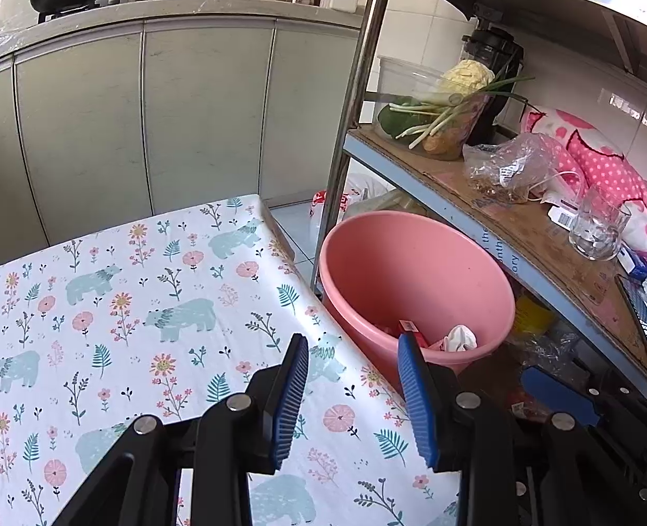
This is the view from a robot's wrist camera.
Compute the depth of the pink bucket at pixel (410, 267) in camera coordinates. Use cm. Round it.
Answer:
45 cm.
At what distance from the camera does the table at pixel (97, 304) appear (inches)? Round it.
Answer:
10 in.
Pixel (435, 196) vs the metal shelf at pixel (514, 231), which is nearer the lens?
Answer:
The metal shelf at pixel (514, 231).
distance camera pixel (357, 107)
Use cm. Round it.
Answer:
58 cm.
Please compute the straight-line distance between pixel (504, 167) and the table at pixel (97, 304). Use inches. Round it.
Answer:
21 in.
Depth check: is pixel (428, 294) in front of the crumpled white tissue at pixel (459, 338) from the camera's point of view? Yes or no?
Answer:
No.
